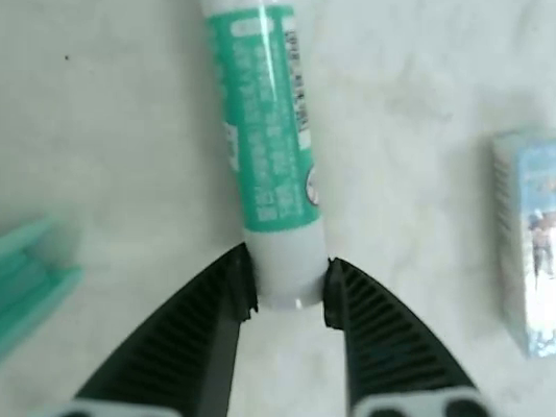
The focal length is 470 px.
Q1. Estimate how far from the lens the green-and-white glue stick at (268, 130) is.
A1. 11.1 centimetres.

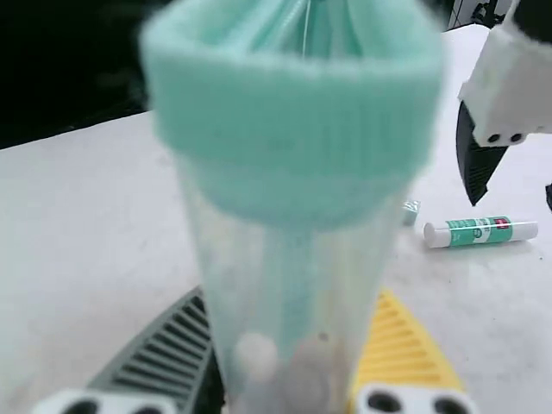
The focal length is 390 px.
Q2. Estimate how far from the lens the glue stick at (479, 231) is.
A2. 28.2 centimetres.

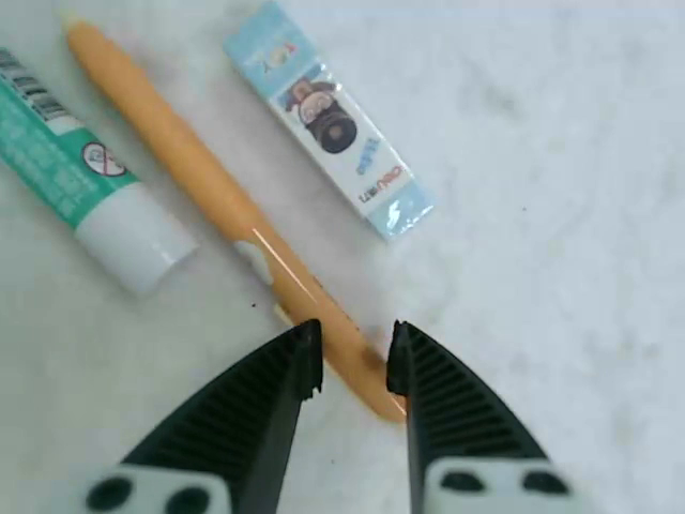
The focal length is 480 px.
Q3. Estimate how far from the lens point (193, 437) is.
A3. 8.8 centimetres.

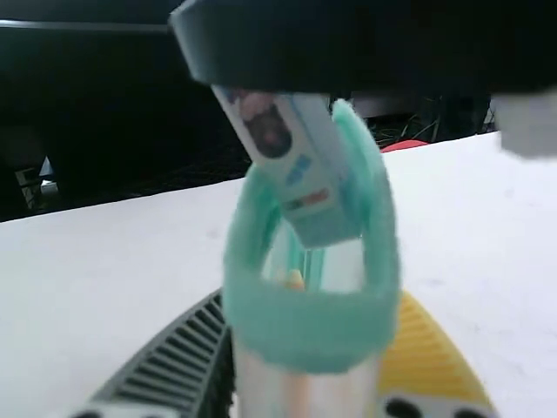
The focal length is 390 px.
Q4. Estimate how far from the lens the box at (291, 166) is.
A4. 9.2 centimetres.

